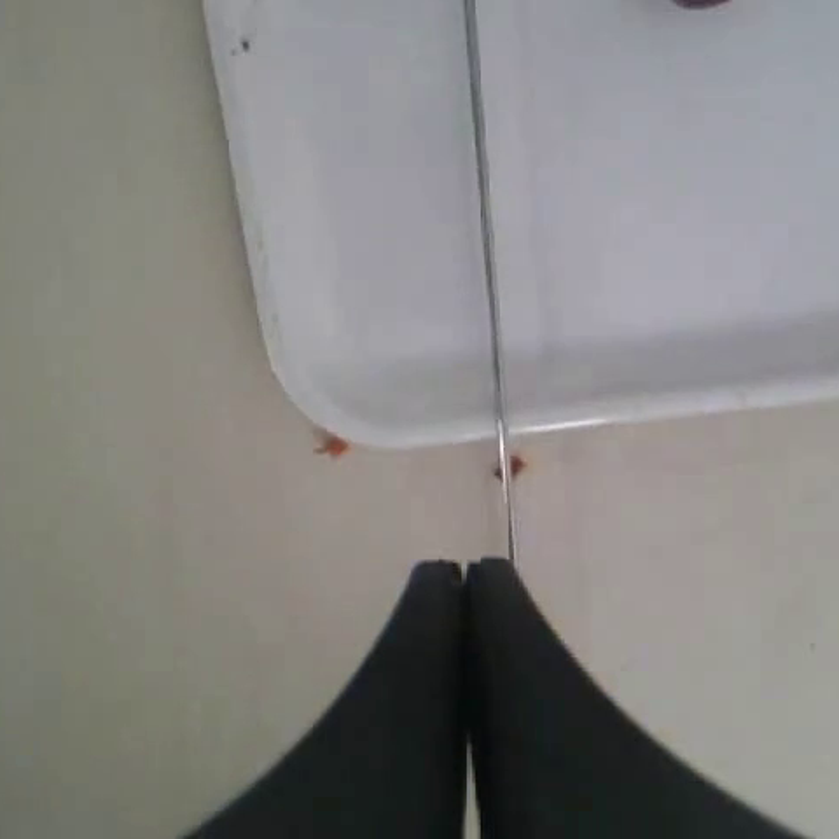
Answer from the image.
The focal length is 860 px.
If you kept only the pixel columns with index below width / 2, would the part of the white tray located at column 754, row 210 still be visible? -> no
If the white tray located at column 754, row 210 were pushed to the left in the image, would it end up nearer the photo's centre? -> yes
